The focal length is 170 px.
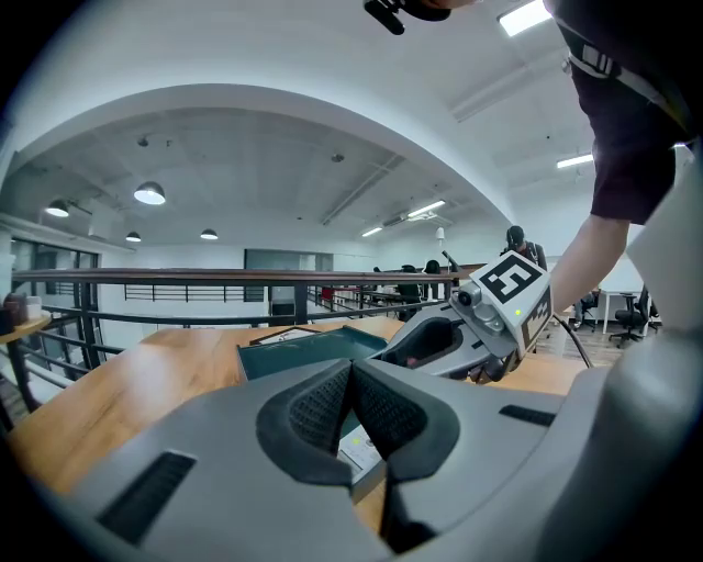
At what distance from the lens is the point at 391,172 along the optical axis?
353.5 cm

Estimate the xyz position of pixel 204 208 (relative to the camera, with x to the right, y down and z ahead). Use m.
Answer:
(-5.510, -2.662, 4.658)

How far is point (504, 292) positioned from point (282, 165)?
4.705 meters

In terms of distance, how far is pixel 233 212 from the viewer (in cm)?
531.3

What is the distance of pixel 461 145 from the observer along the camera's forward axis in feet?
6.662

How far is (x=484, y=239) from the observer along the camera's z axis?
4544 mm

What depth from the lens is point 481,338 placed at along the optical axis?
15.0 centimetres

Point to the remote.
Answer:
[360,450]

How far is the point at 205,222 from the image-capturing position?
493.4 cm

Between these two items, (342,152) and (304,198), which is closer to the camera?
(342,152)

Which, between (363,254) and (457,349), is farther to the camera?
(363,254)

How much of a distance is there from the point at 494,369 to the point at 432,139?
8.296ft

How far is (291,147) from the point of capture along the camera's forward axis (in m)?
2.869

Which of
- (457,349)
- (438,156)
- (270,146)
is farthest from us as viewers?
(270,146)

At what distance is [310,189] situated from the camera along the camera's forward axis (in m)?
4.568

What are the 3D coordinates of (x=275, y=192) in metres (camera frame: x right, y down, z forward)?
(-2.457, -2.737, 4.588)

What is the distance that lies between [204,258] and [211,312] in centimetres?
213.2

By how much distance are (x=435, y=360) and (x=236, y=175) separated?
545.8 cm
